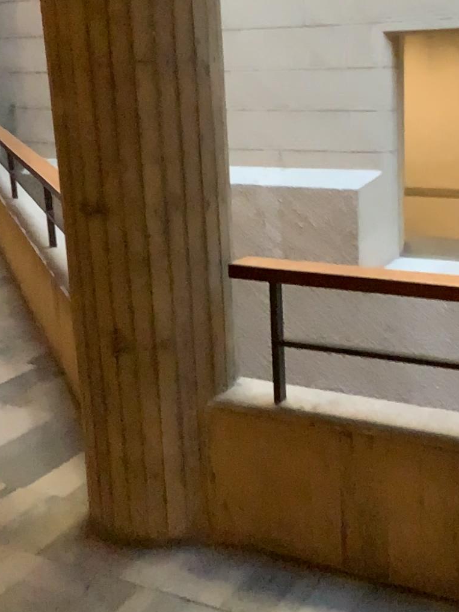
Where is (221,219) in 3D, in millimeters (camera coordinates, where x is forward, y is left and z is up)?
(3101, 25, 279)

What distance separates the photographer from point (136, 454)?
3081mm

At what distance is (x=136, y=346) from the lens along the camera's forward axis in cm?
298

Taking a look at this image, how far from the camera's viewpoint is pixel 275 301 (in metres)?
2.99

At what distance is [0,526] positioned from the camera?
3318 mm

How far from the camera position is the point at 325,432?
2891 millimetres

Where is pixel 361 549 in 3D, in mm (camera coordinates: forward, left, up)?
(2897, -395, -724)

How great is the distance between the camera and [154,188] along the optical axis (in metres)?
2.81

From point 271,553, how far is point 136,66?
1555mm

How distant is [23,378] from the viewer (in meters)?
4.62

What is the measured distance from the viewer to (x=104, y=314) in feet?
9.86

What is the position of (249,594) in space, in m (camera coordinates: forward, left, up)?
(2.87, -0.06, -0.84)

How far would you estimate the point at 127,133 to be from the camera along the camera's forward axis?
2792 mm
